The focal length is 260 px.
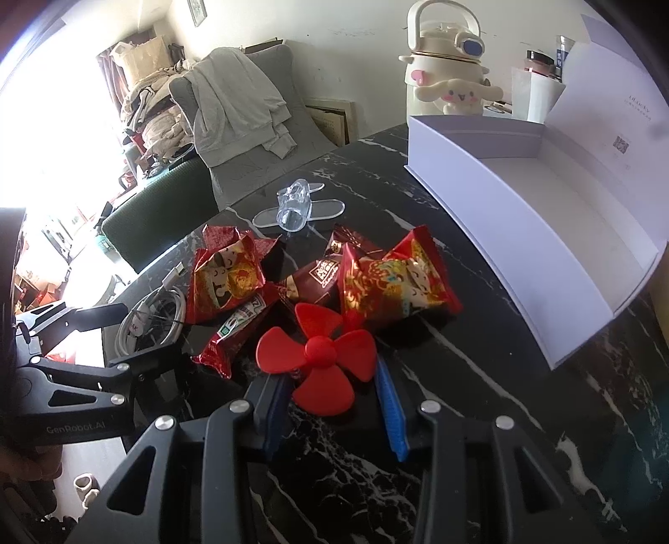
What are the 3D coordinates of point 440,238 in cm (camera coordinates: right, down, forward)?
(7.9, -3.7, 17.5)

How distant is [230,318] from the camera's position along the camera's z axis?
0.477 ft

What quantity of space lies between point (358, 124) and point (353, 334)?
2.938 ft

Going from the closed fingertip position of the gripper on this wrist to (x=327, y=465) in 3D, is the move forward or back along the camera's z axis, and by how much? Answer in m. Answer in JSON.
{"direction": "back", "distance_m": 0.027}

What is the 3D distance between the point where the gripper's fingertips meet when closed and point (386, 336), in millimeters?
31

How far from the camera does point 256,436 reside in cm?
6.5

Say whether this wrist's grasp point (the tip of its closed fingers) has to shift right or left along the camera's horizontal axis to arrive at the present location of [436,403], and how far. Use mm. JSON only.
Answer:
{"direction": "right", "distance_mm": 33}

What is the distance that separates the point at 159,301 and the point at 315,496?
0.602ft

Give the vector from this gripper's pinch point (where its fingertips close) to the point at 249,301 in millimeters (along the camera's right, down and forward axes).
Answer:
(-50, -30, 15)

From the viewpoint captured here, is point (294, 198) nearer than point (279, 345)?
No

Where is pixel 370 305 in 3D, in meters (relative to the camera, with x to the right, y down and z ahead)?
(0.017, 0.007, 0.119)

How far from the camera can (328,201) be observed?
0.683ft

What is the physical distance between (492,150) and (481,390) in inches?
10.42

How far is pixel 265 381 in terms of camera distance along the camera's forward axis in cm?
9.1

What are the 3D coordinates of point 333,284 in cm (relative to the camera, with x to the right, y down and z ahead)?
(0.0, -0.3, 14.5)

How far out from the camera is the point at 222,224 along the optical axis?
224mm

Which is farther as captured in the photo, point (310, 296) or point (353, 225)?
point (353, 225)

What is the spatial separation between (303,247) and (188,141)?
1834 mm

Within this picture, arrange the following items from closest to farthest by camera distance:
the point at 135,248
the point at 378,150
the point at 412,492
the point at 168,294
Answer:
1. the point at 412,492
2. the point at 168,294
3. the point at 378,150
4. the point at 135,248

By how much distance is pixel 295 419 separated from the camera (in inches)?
4.64

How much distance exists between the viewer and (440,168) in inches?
6.99

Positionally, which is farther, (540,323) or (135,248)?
(135,248)

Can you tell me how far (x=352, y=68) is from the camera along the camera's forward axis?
60.0 cm

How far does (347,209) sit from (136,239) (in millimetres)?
895

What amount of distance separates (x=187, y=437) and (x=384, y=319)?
0.10 m

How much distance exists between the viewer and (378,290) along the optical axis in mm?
118

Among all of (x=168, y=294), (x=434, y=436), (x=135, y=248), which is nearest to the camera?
(x=434, y=436)
